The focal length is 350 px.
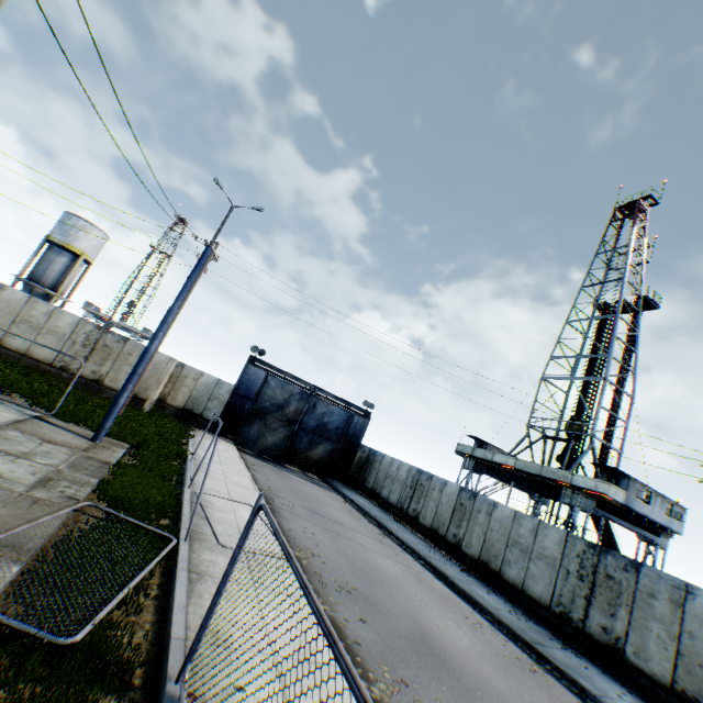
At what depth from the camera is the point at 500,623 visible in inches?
451

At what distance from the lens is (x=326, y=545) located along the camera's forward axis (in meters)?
11.9

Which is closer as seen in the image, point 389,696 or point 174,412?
point 389,696

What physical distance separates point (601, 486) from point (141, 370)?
25.4 m

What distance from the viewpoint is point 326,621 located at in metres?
2.26

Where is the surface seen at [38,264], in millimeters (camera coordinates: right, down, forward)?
(-29395, -8214, 33062)

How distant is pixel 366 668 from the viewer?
621 cm

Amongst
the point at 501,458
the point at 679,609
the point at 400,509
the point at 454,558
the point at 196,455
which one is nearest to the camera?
the point at 679,609

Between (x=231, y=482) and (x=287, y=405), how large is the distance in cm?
1313

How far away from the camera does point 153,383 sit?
20.4 metres

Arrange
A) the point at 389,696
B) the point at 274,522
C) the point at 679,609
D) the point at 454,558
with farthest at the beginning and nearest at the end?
the point at 454,558, the point at 679,609, the point at 389,696, the point at 274,522

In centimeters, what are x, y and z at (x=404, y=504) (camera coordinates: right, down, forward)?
(342, 984, 2256)

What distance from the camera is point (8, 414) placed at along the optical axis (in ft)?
34.6

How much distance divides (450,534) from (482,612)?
6.54 metres

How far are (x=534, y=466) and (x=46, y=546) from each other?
27491mm

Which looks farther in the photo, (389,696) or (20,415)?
(20,415)

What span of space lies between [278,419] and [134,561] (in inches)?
815

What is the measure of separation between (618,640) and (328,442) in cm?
1995

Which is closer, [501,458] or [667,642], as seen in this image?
[667,642]

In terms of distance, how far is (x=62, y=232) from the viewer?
33.3 meters

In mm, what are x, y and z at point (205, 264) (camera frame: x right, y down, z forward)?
(-7369, -4421, 17797)

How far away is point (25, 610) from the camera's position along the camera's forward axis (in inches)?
167

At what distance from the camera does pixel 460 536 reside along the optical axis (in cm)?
1788
